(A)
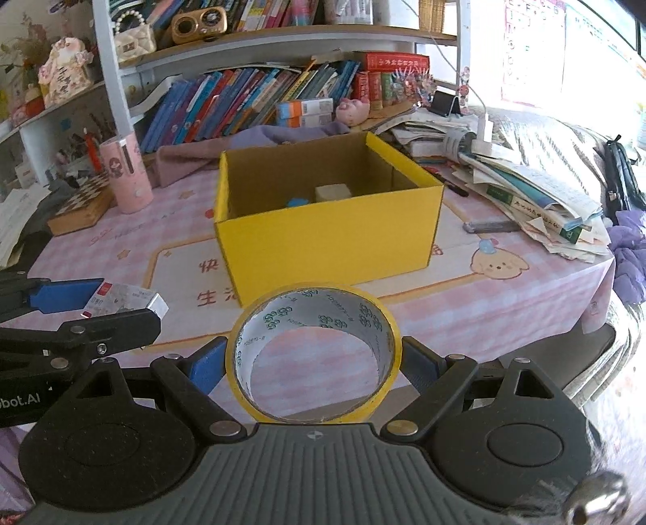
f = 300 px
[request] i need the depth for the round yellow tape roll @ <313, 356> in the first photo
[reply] approximately 11.8 in
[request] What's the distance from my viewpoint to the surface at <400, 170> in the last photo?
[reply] approximately 15.1 in
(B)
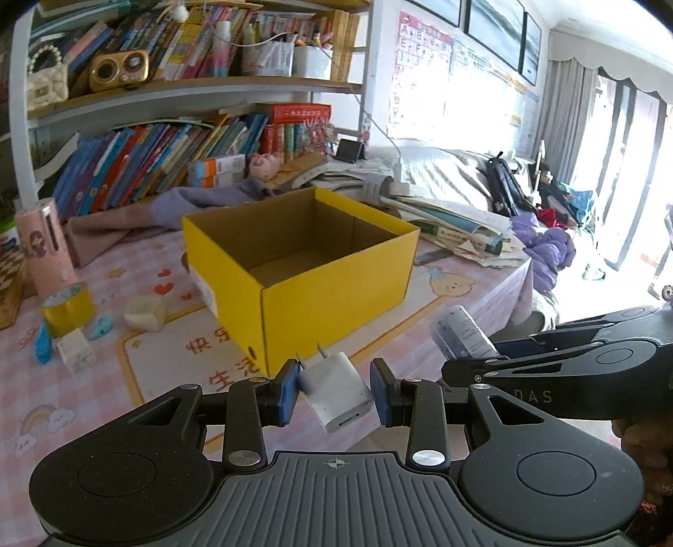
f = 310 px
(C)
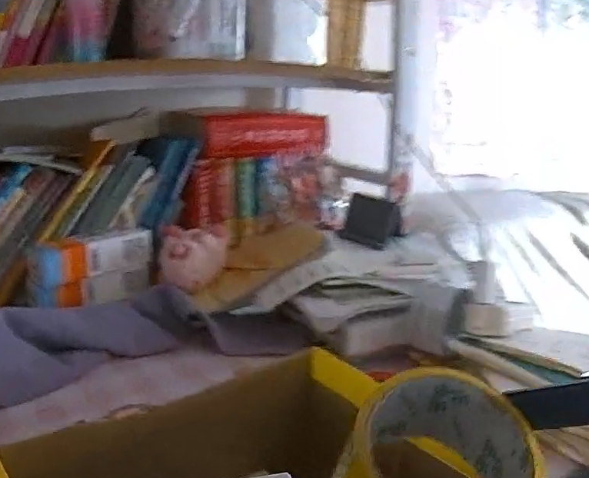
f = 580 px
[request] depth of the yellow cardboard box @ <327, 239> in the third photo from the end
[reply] approximately 12.2 in
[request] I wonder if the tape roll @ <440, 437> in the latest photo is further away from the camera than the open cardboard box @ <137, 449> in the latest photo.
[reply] no
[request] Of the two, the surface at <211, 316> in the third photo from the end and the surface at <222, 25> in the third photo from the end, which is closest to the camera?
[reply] the surface at <211, 316> in the third photo from the end
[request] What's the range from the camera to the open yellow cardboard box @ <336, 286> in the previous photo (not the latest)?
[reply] approximately 13.2 in
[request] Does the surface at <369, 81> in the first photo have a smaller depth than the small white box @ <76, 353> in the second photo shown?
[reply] no
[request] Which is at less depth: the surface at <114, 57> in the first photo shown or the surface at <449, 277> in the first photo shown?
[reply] the surface at <449, 277> in the first photo shown
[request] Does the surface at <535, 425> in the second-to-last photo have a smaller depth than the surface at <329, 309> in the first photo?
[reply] yes
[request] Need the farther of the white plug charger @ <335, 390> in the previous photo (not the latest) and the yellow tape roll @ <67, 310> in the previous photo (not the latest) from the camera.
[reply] the yellow tape roll
